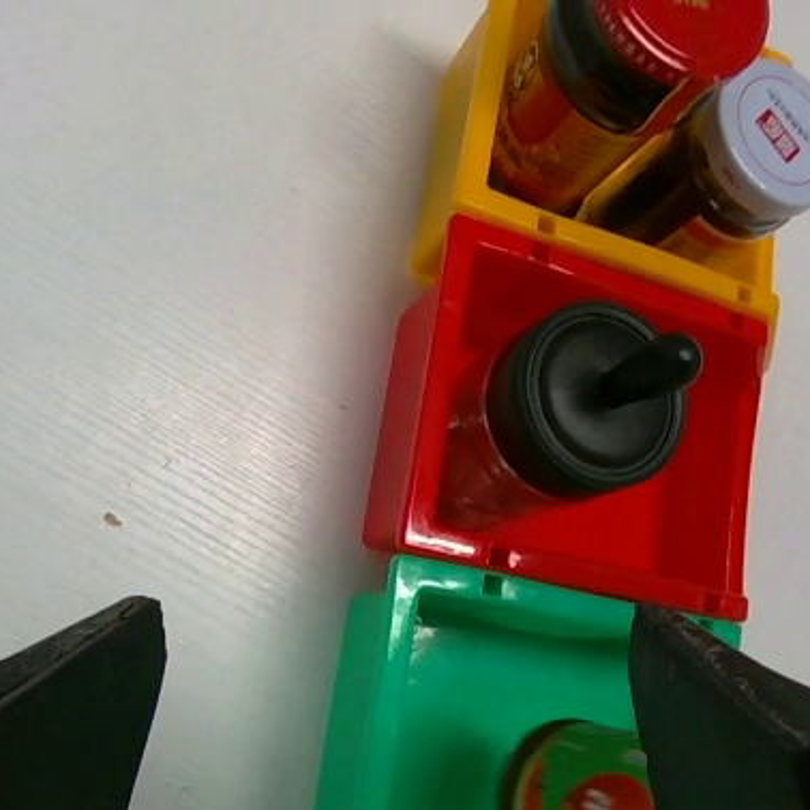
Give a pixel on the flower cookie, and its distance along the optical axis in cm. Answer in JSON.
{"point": null, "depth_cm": null}
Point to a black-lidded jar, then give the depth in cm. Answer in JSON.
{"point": [588, 399], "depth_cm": 26}
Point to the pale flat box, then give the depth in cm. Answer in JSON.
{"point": null, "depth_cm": null}
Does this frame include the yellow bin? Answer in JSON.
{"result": true}
